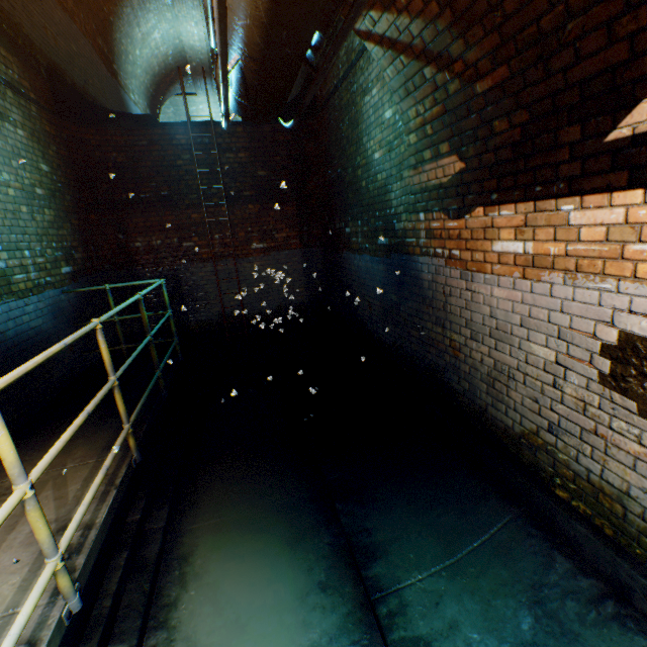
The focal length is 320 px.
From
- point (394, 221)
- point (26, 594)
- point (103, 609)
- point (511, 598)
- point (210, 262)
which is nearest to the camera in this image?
point (26, 594)

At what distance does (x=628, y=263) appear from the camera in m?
1.72

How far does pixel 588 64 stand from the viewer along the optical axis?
63.3 inches

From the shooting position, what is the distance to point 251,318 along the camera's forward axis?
25.3 feet

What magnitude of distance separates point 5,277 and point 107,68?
27.3ft

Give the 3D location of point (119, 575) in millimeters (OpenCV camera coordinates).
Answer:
(-1610, 1993, 2557)

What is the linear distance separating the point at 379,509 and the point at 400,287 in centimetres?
259

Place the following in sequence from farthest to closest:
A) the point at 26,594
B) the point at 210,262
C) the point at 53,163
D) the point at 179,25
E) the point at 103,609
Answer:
the point at 179,25, the point at 210,262, the point at 53,163, the point at 103,609, the point at 26,594

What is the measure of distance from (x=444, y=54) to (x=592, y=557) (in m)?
3.53

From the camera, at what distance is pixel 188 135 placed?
6.46 meters

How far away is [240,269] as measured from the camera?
24.1 ft

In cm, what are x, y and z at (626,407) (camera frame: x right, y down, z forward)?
(172, 48, 184)

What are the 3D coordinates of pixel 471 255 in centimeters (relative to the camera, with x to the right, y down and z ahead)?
(131, -60, 286)

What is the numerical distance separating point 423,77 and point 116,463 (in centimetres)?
407

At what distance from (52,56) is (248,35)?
702 cm

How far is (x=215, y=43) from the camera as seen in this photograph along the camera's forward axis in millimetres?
2225

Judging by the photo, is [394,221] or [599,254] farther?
[394,221]

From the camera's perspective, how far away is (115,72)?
30.5 ft

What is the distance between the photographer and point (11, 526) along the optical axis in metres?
2.24

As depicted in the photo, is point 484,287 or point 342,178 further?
point 342,178

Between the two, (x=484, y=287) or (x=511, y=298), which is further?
(x=484, y=287)

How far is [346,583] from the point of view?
2.62 meters

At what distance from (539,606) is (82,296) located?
6.68 metres
